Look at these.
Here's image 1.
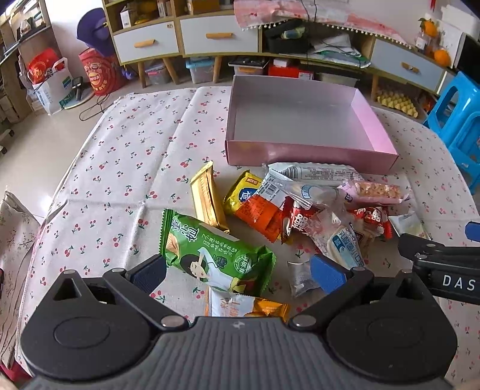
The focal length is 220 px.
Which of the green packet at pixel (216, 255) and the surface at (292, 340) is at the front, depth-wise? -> The surface at (292, 340)
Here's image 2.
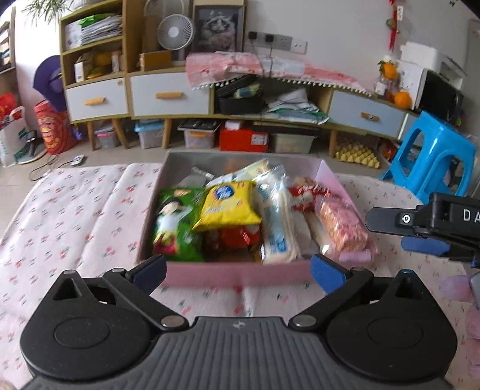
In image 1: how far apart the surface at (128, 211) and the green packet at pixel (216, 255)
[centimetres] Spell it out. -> Sixteen centimetres
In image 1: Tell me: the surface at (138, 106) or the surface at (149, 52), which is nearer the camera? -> The surface at (138, 106)
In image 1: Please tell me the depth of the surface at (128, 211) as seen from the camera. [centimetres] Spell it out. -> Twenty-seven centimetres
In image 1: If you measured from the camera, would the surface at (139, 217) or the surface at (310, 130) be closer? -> The surface at (139, 217)
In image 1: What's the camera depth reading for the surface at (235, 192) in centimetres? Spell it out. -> Twenty-five centimetres
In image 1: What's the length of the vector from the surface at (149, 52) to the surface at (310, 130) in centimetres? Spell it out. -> One hundred four centimetres
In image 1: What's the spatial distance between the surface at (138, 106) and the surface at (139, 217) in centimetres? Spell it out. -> Twenty-eight centimetres
